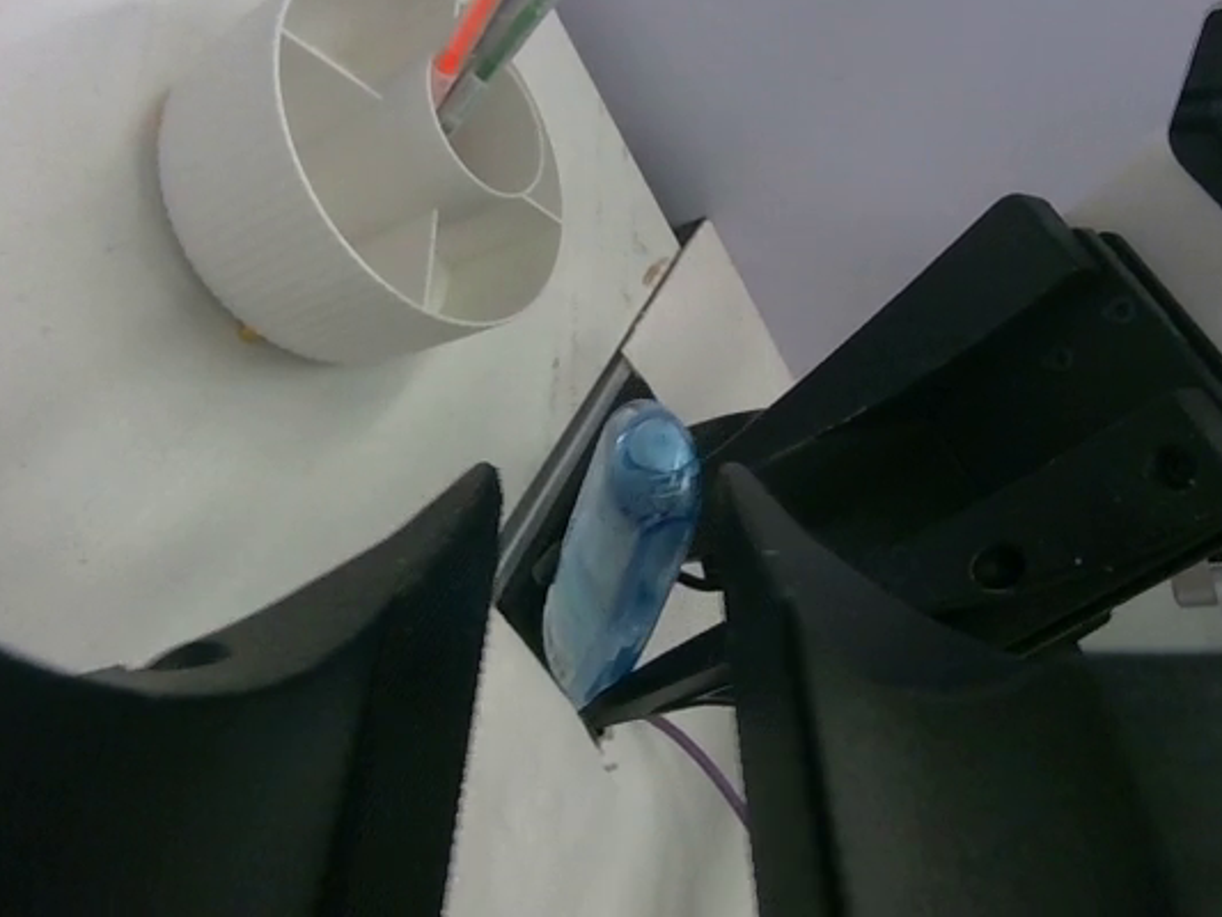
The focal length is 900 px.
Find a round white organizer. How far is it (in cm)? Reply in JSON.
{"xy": [461, 216], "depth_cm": 33.8}
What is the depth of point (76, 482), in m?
0.29
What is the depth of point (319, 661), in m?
0.08
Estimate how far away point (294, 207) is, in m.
0.29
